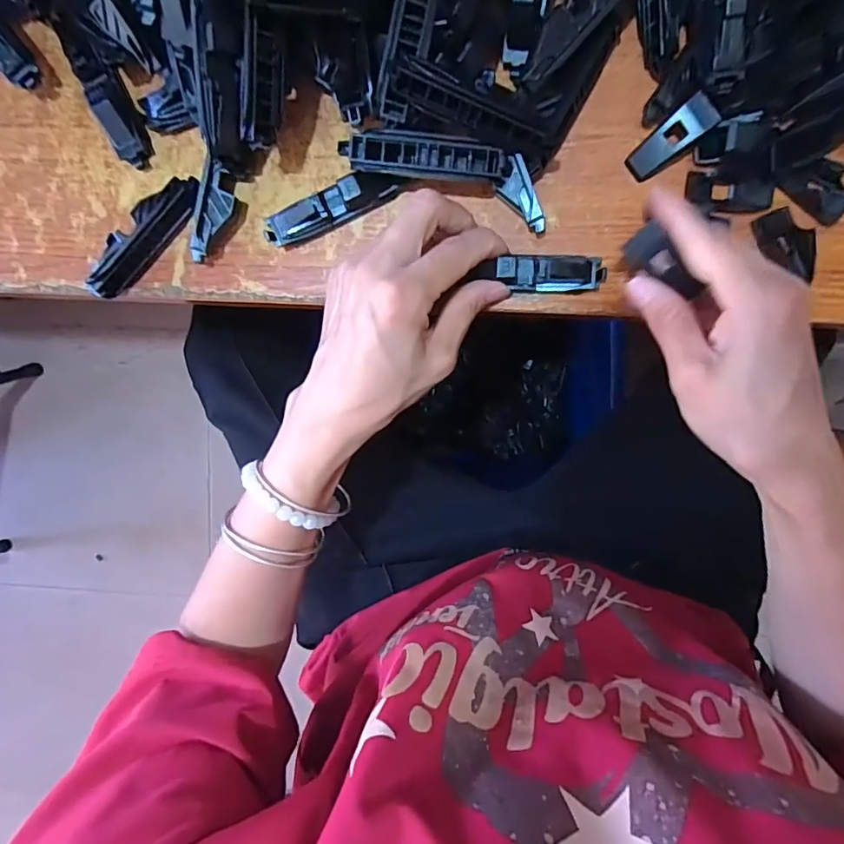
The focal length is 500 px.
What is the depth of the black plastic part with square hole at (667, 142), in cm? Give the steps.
Edge pixels: (632, 176), (712, 104)
Real size ≈ 5.3 cm
Apparent size = √((712 - 632)² + (176 - 104)²) = 108 px
Depth = focal length × real size / apparent size = 500 × 5.3 / 108 = 24.5 cm
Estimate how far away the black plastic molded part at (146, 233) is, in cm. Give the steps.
Edge pixels: (194, 178), (93, 294)
Real size ≈ 8.4 cm
Apparent size = √((194 - 93)² + (294 - 178)²) = 154 px
Depth = focal length × real size / apparent size = 500 × 8.4 / 154 = 27.3 cm
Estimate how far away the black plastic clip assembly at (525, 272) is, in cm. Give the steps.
Edge pixels: (465, 275), (606, 275)
Real size ≈ 7.4 cm
Apparent size = 606 - 465 = 141 px
Depth = focal length × real size / apparent size = 500 × 7.4 / 141 = 26.2 cm
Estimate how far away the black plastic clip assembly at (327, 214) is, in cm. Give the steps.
Edge pixels: (268, 241), (394, 176)
Real size ≈ 7.5 cm
Apparent size = √((394 - 268)² + (241 - 176)²) = 142 px
Depth = focal length × real size / apparent size = 500 × 7.5 / 142 = 26.4 cm
